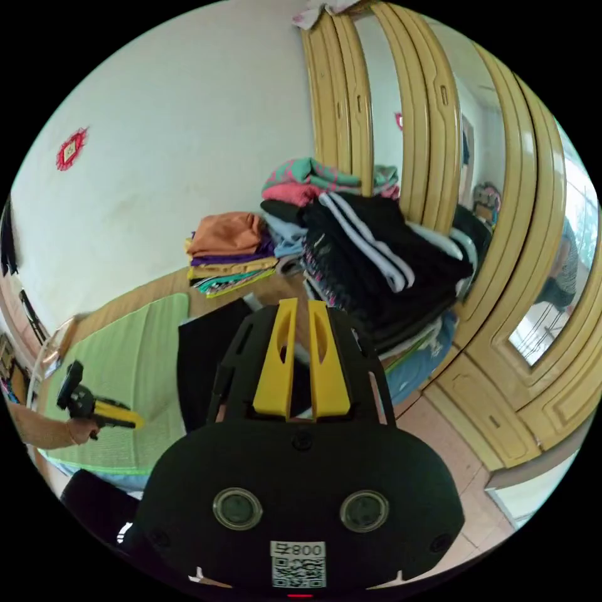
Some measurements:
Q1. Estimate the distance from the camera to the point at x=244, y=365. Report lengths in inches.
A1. about 2.9 inches

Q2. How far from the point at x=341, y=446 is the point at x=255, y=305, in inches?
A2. about 20.2 inches

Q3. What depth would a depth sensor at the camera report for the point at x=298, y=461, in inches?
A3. about 1.6 inches

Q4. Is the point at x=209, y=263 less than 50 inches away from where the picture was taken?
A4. yes

